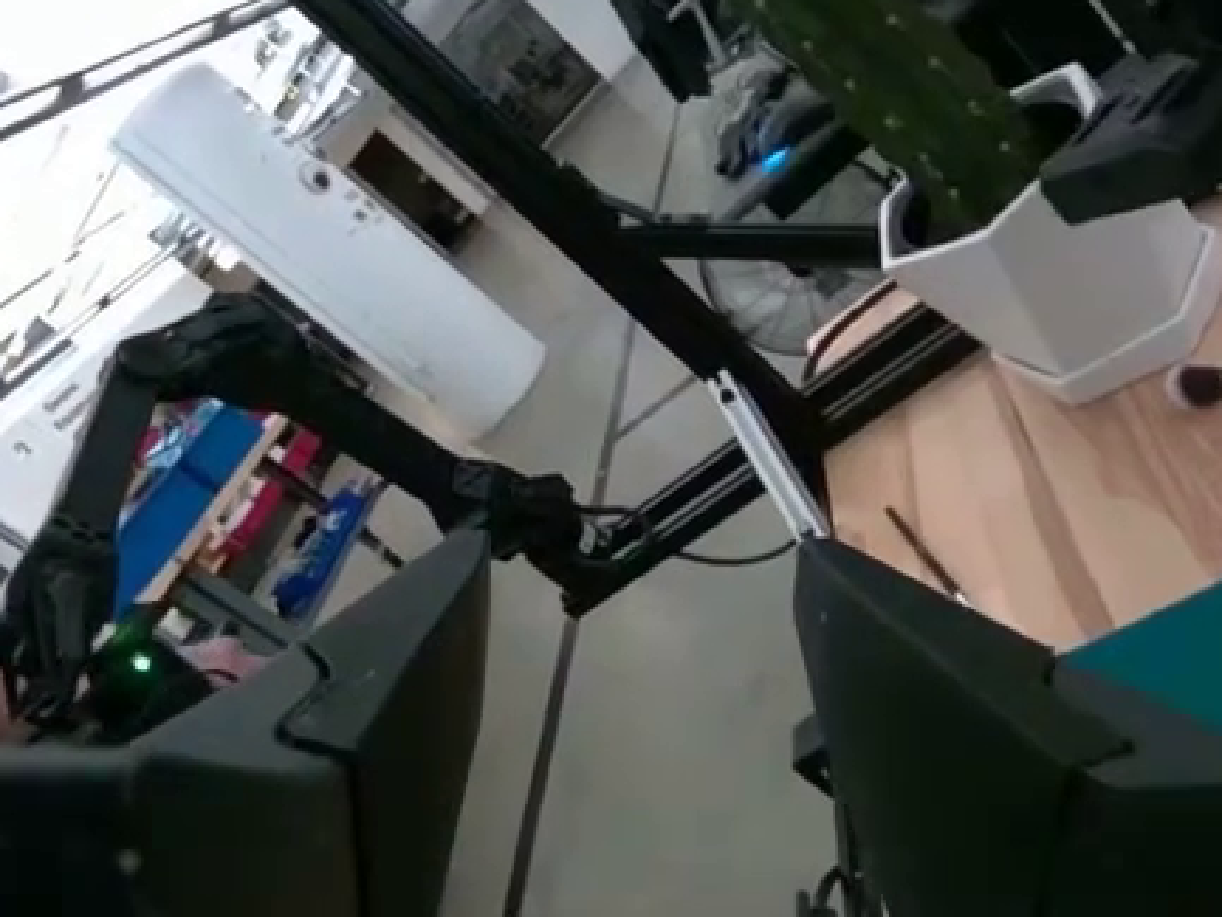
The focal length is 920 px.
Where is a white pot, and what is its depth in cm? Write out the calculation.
Location: (1054, 272)
Edge pixels: (891, 274), (1213, 312)
Apparent span = √((1213 - 891)² + (312 - 274)²) = 324 px
Actual span ≈ 16.8 cm
Depth = focal length × actual span / apparent span = 920 × 16.8 / 324 = 47.7 cm
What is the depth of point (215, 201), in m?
4.12
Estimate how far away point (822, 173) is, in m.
1.04
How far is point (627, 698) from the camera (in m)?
2.42
